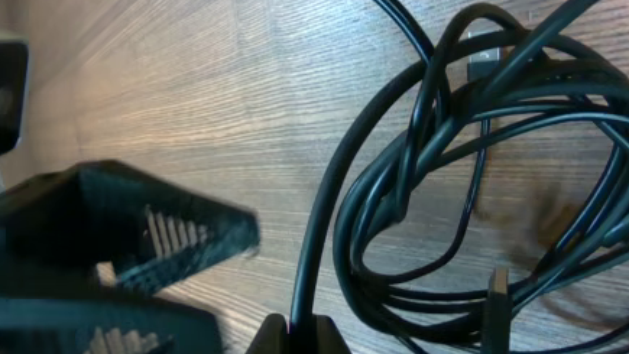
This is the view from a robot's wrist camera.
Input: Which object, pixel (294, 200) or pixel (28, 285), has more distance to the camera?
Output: Measured from the camera, the farther of pixel (294, 200) and pixel (28, 285) is pixel (294, 200).
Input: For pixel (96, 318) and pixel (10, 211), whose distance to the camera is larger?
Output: Of pixel (96, 318) and pixel (10, 211), the more distant from the viewpoint is pixel (10, 211).
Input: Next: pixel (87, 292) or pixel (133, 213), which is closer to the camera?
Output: The nearer to the camera, of pixel (87, 292) and pixel (133, 213), is pixel (87, 292).
